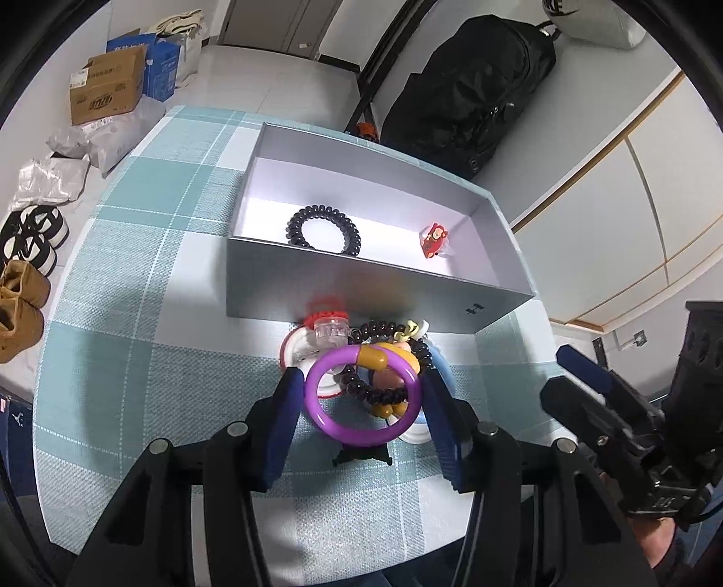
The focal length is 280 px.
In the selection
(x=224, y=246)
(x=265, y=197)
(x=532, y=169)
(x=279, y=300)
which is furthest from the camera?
(x=532, y=169)

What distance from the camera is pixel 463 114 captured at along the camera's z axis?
1.220 feet

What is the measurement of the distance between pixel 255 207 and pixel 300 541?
0.204 m

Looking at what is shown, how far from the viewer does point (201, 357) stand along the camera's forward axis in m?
0.121

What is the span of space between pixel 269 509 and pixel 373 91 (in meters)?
1.200

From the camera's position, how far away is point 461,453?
0.067 metres

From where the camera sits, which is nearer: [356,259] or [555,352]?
[356,259]

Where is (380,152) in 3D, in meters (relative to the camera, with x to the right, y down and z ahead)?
(0.013, -0.102, 0.162)

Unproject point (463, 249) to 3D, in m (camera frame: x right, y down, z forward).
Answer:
(0.089, -0.051, 0.226)

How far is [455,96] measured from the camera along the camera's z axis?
13.86 inches

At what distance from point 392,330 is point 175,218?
153 mm

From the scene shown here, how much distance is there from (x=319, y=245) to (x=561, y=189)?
0.425 m

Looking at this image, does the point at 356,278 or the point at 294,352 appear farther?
the point at 294,352

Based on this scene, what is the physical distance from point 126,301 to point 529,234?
58.5cm

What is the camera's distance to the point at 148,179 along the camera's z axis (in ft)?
0.476

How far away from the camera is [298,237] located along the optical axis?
0.171 m

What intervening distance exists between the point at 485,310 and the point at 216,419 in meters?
0.168

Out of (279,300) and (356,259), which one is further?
(279,300)

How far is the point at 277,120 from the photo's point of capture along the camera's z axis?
0.791 feet

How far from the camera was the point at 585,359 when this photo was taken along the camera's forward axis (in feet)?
0.516

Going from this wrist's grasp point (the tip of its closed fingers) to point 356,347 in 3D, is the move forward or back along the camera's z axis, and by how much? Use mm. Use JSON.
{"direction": "back", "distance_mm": 18}

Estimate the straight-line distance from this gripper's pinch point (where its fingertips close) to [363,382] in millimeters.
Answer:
10

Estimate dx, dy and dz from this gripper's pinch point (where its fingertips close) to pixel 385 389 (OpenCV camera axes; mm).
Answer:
(13, 7, 8)

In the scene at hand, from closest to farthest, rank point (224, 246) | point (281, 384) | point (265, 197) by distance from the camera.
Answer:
point (281, 384) < point (224, 246) < point (265, 197)

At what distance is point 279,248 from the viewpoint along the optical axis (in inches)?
3.78

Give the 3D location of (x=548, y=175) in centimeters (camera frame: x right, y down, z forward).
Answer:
(31.2, -22.0, 34.6)

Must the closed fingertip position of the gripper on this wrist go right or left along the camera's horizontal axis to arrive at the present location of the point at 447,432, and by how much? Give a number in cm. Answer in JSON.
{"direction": "right", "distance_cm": 2.7}
